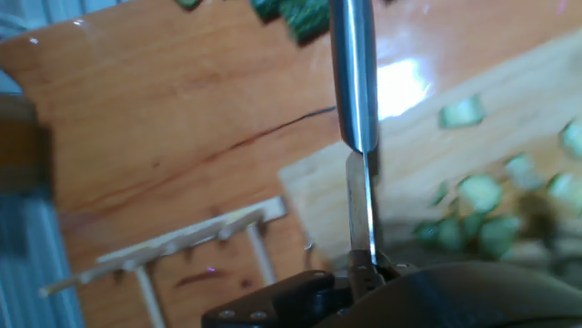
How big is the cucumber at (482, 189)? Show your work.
Physical size ≈ 2.8 cm
Opposite edges: (469, 203), (493, 179)
Apparent size = √((493 - 469)² + (203 - 179)²) = 34 px
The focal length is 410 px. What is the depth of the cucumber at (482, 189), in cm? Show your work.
Depth = focal length × physical size / apparent size = 410 × 2.8 / 34 = 33.8 cm
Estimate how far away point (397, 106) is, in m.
0.382
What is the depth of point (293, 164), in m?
0.388
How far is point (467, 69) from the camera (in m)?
0.368
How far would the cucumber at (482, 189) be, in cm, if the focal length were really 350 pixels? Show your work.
Depth = focal length × physical size / apparent size = 350 × 2.8 / 34 = 28.8 cm
